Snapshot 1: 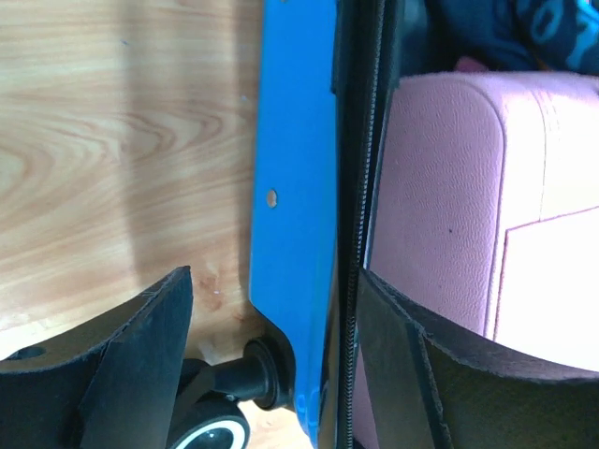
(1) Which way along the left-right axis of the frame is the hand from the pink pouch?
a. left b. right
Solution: a.
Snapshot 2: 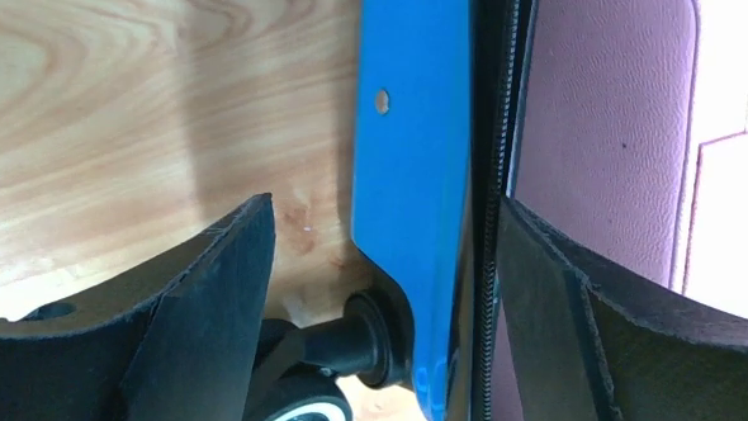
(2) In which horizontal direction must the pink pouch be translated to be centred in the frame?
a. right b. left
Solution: b.
